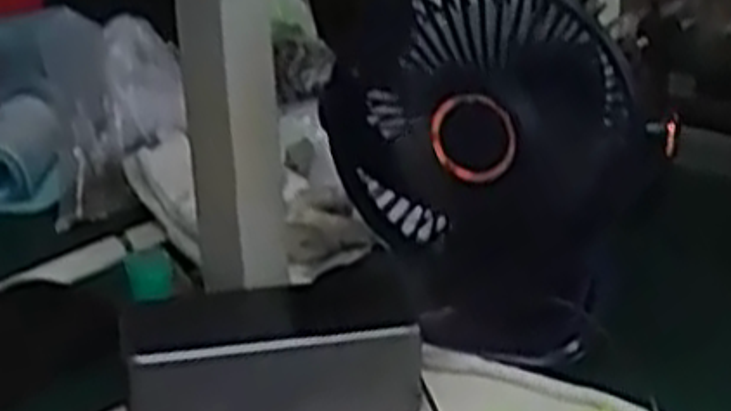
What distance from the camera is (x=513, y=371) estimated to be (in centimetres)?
60.8

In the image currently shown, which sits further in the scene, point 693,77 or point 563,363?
point 693,77

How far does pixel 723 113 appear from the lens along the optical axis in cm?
94.2

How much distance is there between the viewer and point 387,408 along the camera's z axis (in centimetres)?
58.1

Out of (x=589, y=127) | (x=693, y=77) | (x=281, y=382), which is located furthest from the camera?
(x=693, y=77)

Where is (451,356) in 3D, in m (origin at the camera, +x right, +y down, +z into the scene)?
(0.042, 0.073, 0.613)

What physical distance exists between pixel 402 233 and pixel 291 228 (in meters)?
0.108

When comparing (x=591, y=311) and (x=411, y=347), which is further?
(x=591, y=311)

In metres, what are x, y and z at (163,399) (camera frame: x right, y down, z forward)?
(-0.088, 0.084, 0.554)

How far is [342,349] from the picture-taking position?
569mm

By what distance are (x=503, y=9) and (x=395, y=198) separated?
0.374 ft

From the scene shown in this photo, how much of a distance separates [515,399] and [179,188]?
29.3 centimetres

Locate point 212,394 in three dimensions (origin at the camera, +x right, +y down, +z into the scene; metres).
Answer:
(-0.067, 0.083, 0.561)

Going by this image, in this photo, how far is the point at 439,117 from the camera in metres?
0.578

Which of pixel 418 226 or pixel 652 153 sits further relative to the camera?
pixel 418 226

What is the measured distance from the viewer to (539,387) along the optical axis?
598mm

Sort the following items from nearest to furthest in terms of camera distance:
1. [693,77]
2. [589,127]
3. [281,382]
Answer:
[281,382], [589,127], [693,77]

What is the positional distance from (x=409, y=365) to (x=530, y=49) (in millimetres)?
160

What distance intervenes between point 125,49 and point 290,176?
16.3 centimetres

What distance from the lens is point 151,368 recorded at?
545 millimetres

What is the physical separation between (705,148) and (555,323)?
0.231 metres

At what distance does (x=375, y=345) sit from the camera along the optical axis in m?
0.572

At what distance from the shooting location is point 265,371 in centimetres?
56.3
